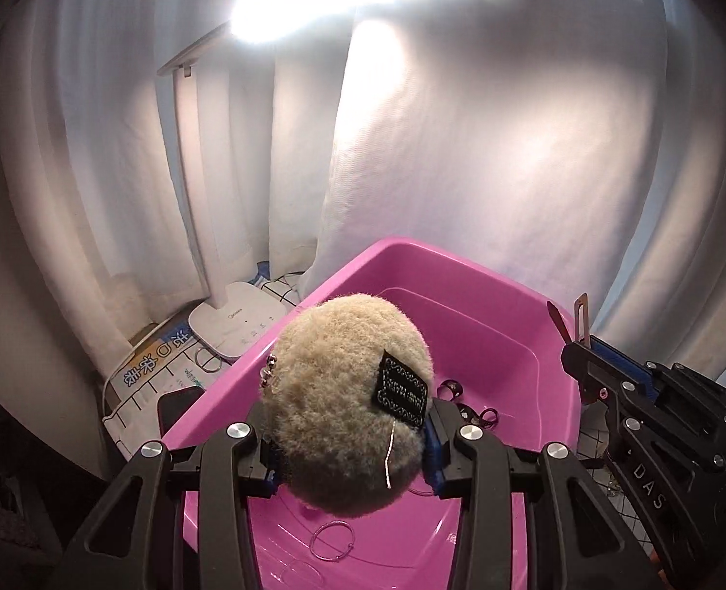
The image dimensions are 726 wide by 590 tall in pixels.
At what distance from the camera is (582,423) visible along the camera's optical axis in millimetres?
354

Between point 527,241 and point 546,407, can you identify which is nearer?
point 546,407

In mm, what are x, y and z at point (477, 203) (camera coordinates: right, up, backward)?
(136, 109, -325)

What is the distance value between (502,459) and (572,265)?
0.868 ft

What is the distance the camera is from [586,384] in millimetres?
107

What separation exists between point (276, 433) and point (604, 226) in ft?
0.959

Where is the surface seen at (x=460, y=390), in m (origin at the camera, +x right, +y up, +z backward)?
(0.139, -0.135, -0.391)

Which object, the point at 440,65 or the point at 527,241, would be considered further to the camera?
the point at 527,241

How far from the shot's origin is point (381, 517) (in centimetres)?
26.7

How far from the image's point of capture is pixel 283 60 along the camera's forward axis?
0.276 metres

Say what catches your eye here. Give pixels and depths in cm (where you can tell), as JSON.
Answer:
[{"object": "hoop", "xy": [210, 364]}, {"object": "white desk lamp", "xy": [232, 325], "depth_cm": 43.9}, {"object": "pink plastic bin", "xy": [496, 286], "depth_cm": 31.0}, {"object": "beige fluffy pom-pom", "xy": [346, 403], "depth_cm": 8.0}]

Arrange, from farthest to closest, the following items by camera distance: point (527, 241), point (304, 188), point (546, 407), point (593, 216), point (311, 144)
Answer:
point (304, 188)
point (311, 144)
point (527, 241)
point (546, 407)
point (593, 216)

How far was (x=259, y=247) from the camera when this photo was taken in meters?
0.541

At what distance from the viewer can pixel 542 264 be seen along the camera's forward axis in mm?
280

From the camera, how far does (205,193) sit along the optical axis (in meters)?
0.336

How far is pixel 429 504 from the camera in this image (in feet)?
0.919

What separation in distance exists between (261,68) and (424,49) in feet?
0.858

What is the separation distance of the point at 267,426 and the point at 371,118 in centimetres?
25.2
